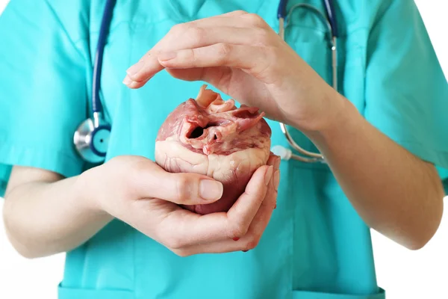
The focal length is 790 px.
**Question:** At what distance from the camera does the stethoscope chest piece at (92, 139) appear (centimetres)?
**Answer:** Approximately 70.5 cm.

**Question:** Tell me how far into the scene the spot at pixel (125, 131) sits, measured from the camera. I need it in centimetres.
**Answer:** Approximately 70.1 cm.

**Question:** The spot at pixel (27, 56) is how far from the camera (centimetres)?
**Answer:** Approximately 74.8 cm.

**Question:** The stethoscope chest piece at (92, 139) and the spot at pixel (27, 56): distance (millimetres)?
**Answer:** Approximately 114 mm.

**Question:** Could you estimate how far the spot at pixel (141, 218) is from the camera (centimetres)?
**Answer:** Approximately 56.9 cm.

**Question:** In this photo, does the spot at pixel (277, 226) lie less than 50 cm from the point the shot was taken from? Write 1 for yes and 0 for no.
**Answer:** 0

